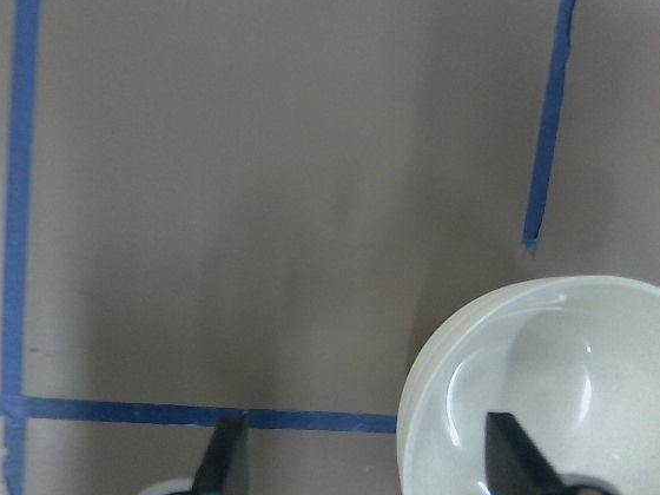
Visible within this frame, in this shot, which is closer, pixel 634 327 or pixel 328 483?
pixel 634 327

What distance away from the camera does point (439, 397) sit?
10.72 inches

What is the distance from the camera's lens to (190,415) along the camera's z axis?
26.4cm

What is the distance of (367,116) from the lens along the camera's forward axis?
0.853ft

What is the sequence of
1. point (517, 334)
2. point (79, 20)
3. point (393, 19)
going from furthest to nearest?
point (517, 334) > point (393, 19) > point (79, 20)

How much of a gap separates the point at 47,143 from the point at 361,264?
0.501 ft

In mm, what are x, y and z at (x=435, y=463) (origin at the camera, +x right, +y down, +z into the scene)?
(51, 105, 268)

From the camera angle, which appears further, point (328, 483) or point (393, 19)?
point (328, 483)

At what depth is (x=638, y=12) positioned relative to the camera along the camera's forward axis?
276 mm

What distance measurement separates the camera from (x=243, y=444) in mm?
143

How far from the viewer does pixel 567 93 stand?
27.5 cm

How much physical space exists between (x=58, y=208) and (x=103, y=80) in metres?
0.06

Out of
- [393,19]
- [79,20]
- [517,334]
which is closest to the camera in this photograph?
[79,20]

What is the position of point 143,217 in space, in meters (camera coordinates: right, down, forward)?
(-0.086, -0.014, 0.249)

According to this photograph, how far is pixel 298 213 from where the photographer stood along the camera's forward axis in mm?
261

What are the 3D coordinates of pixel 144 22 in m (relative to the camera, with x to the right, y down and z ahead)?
(-0.082, -0.099, 0.238)

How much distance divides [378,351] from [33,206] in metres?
0.17

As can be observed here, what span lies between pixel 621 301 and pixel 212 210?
185 mm

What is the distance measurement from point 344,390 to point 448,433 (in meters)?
0.06

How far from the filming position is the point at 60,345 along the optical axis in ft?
0.82

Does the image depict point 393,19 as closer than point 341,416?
Yes

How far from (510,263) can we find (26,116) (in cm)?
23.9

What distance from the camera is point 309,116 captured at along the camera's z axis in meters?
0.26
